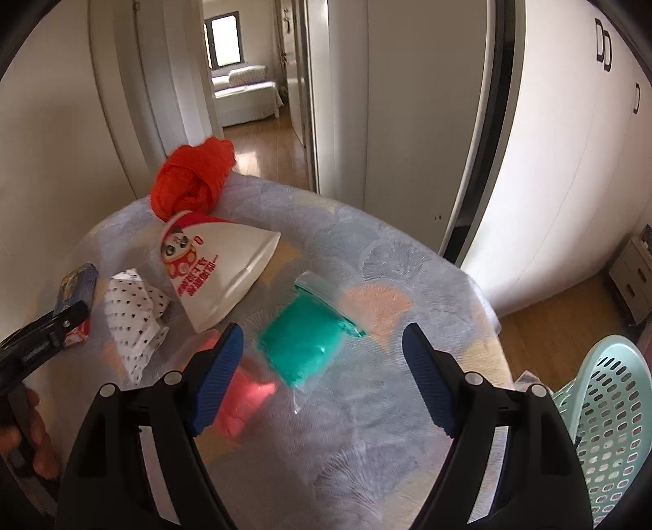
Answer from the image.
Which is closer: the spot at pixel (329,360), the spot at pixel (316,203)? the spot at pixel (329,360)
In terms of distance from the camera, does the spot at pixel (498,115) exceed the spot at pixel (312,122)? no
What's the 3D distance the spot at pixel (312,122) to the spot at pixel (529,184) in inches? 27.0in
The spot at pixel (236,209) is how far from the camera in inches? 9.0in
